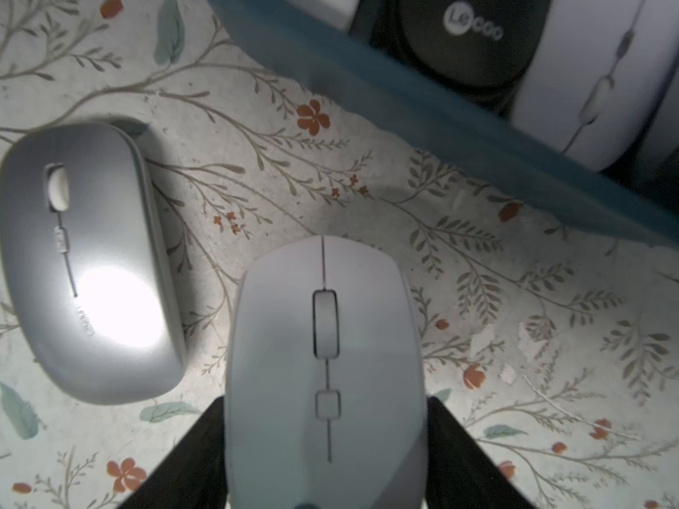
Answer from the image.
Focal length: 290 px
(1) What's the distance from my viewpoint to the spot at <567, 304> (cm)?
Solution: 15.0 cm
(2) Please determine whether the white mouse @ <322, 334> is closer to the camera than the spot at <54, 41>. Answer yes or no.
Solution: Yes
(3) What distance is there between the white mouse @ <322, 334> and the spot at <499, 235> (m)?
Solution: 0.107 m
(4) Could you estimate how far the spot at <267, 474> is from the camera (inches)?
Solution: 2.9 in
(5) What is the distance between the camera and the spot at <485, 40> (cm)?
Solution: 9.6 cm
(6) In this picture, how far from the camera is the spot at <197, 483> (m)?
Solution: 0.072 m
